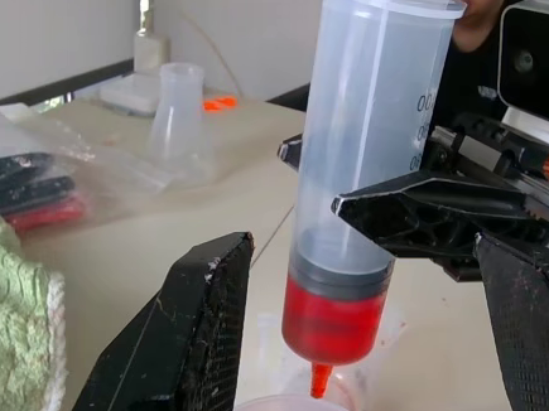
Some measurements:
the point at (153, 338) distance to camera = 67 mm
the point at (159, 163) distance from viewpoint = 590 mm
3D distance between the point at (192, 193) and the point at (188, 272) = 519 mm
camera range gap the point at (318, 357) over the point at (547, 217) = 29 mm
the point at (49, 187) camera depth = 485 mm
